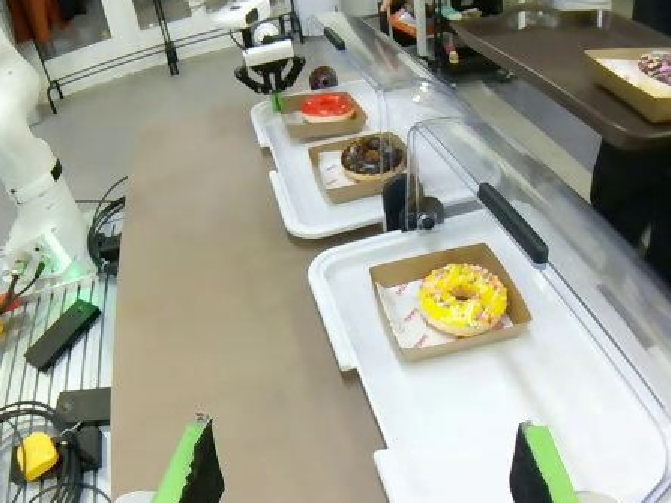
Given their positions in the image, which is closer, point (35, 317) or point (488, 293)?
point (488, 293)

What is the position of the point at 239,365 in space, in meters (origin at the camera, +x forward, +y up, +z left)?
(0.574, -0.123, 0.104)

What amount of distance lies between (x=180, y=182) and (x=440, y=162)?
0.470 meters

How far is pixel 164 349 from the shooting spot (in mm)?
607

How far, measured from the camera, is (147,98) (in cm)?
341.4

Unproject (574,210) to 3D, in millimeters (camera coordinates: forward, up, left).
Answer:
(423, 35, -198)

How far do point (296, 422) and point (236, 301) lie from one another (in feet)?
0.642

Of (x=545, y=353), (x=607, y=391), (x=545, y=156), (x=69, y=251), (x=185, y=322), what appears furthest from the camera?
(x=545, y=156)

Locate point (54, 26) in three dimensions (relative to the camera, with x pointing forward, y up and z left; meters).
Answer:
(3.532, 1.743, 2.128)

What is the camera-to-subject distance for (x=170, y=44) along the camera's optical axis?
3715 mm

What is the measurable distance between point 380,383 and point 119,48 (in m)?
4.055

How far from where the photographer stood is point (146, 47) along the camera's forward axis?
12.600 ft

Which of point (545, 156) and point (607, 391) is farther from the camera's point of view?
point (545, 156)

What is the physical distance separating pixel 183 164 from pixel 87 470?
1.780 ft

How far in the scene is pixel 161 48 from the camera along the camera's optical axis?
387.3cm

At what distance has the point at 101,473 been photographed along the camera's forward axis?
0.640 metres

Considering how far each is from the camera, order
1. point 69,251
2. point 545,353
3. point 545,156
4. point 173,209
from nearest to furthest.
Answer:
point 545,353, point 173,209, point 69,251, point 545,156

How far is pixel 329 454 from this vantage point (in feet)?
1.571

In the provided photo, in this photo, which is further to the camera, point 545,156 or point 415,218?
point 545,156

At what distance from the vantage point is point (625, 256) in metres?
0.383

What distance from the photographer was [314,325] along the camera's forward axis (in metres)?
0.605

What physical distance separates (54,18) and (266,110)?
136.93 inches

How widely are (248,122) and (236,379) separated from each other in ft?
2.017
